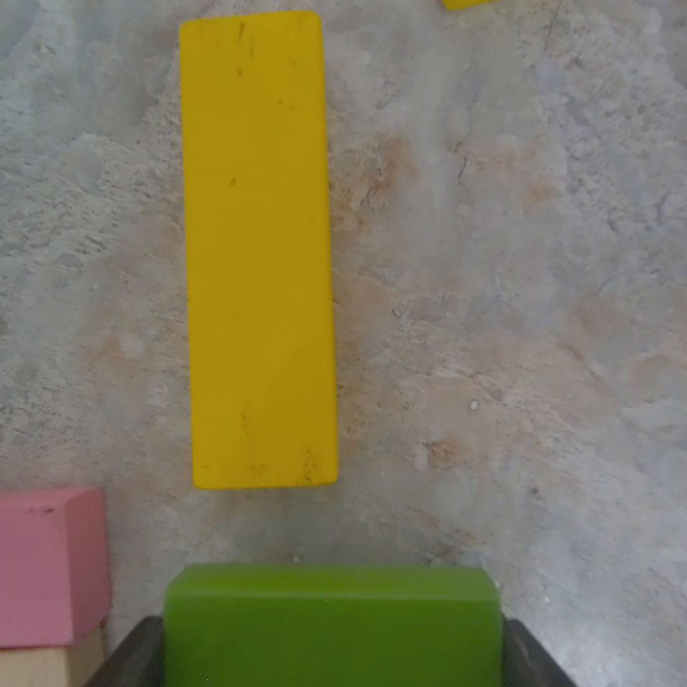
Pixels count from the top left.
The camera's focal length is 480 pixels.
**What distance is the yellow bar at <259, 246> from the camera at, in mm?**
96 mm

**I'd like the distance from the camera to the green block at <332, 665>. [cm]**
8.2 cm

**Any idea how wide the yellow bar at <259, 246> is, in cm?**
2.9 cm

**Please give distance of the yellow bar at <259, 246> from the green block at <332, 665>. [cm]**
7.2 cm

